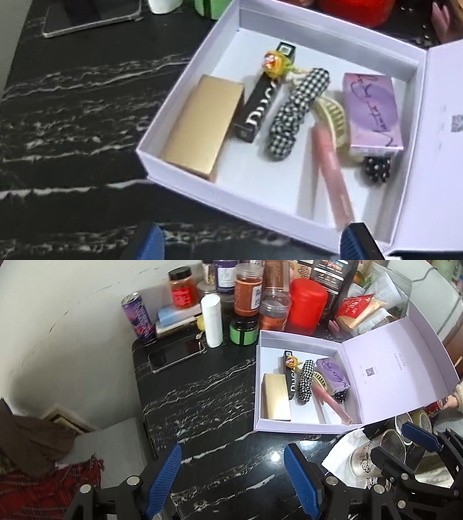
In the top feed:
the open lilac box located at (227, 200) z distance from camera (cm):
30.1
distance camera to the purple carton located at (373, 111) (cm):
33.8
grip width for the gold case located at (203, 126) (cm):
4.6
